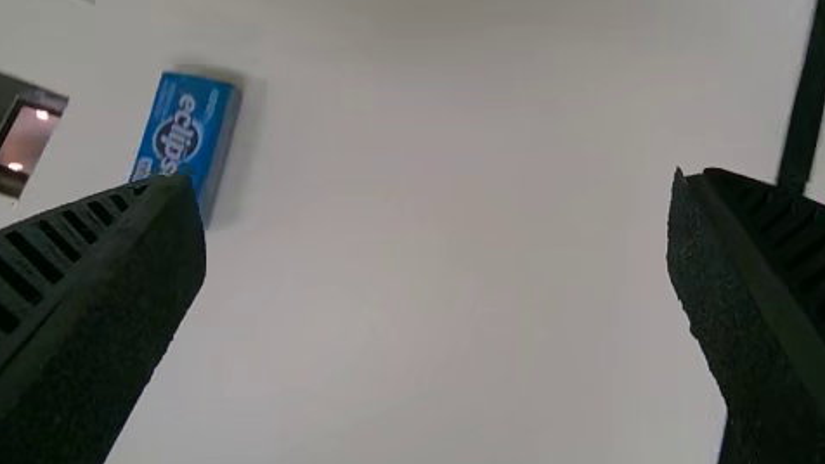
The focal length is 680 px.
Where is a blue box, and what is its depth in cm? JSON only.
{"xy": [182, 135], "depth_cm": 34.7}
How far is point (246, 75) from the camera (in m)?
0.377
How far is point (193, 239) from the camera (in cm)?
11.1
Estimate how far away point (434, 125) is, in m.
0.377
